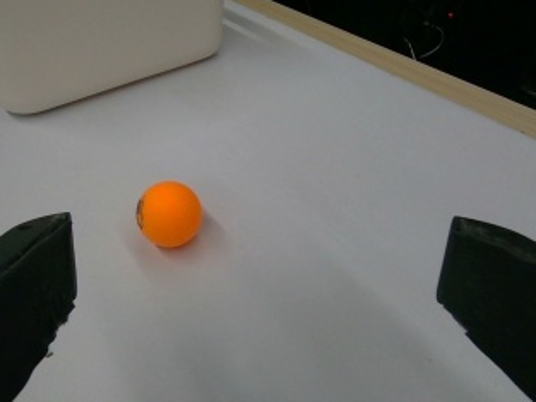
I'm curious, is the ball narrower than 0.02 m? Answer yes or no. no
Which horizontal direction should the ball be moved so that it is in the centre of the image, not off to one side? right
